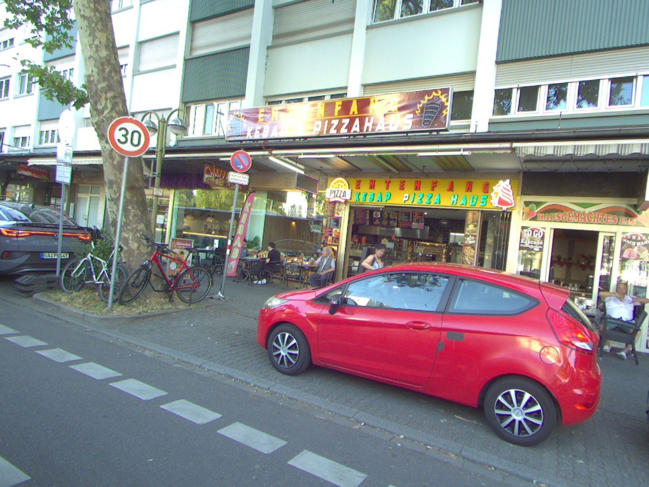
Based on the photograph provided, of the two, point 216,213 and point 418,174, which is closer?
point 418,174

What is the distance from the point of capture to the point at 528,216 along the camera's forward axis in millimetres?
8615

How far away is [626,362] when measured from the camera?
21.4 ft

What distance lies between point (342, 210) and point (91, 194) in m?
13.2

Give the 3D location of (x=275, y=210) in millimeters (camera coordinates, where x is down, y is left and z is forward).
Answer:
(-1076, 1631, 13555)

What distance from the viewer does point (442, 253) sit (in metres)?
15.0

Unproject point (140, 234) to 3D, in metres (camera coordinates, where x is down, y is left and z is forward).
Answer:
(-0.15, 3.22, 7.21)

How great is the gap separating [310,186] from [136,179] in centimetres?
499

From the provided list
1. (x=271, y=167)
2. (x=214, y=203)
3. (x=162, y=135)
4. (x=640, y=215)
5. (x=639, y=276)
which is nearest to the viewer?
(x=640, y=215)

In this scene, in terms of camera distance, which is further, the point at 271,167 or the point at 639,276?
the point at 271,167

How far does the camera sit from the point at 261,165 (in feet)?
38.9

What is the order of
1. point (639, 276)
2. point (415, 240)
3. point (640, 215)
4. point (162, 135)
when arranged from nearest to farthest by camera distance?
point (640, 215) < point (639, 276) < point (162, 135) < point (415, 240)

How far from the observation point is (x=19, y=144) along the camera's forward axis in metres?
22.3

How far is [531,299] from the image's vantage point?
3559 millimetres

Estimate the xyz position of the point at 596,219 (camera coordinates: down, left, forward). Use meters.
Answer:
(-0.48, -5.55, 7.96)

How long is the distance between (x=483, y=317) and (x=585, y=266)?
435 inches

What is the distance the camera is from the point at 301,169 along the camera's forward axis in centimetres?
1155

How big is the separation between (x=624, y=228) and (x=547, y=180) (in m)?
1.70

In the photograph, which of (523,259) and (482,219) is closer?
(523,259)

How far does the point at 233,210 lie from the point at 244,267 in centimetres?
1093

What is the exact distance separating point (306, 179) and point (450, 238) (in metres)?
7.33

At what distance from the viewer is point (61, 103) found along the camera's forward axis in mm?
7224

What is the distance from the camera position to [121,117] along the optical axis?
6.38m
